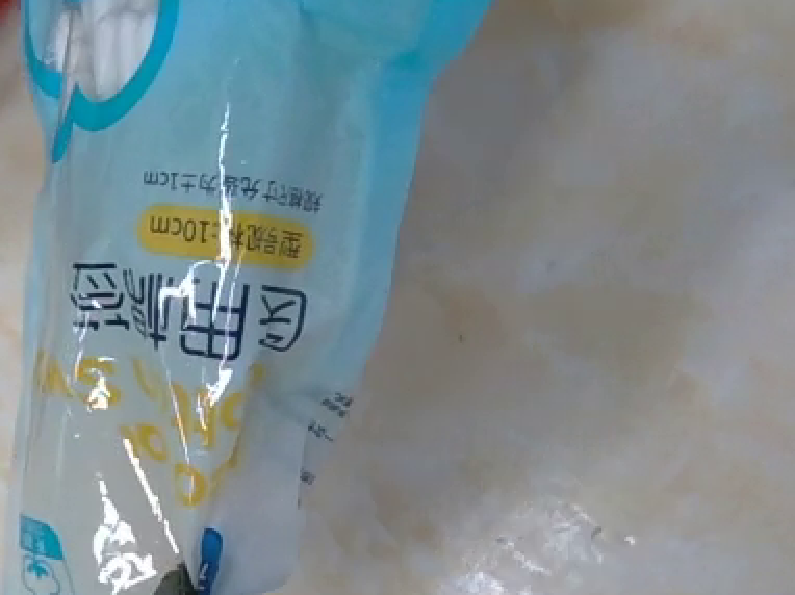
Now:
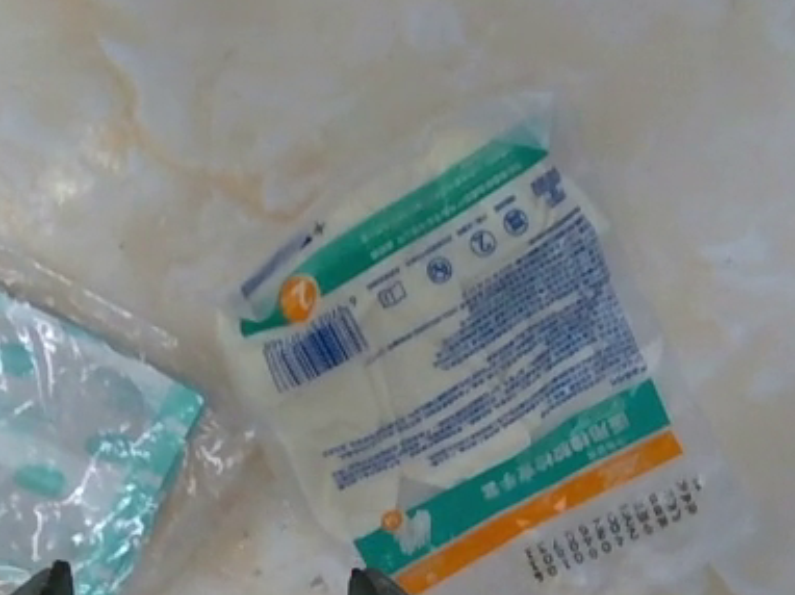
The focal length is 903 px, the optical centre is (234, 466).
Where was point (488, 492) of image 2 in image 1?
out of view
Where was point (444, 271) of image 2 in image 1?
out of view
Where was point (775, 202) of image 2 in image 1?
out of view
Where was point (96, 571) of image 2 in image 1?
out of view
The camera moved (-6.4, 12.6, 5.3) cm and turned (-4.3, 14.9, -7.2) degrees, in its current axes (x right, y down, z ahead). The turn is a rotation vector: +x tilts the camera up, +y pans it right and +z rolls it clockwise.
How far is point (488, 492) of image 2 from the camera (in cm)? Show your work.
Match in image 1: out of view, so can't triangulate
Depth by eye ≈ 22.3 cm
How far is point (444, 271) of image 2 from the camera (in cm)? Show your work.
Match in image 1: out of view, so can't triangulate
Depth by eye ≈ 20.6 cm
